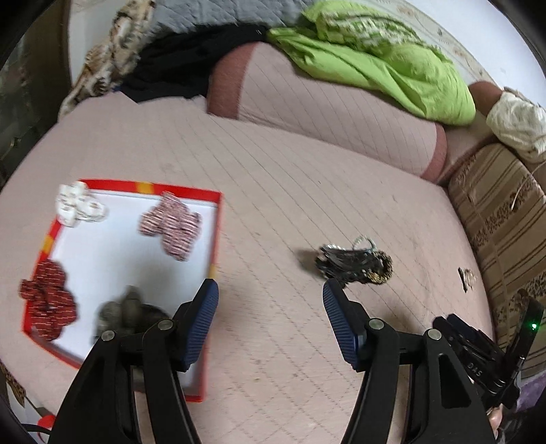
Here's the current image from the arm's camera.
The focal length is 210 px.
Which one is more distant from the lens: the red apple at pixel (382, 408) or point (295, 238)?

Not in frame

is point (198, 276) behind point (430, 158) depth-wise

Nope

Find the green blanket. Give the pixel, then the depth in inches.

(382, 65), 14.8 inches

Give the depth of point (198, 92) relative to the camera.

19.6 inches

Range to the red-rimmed white tray at pixel (201, 195)?

11.4 inches

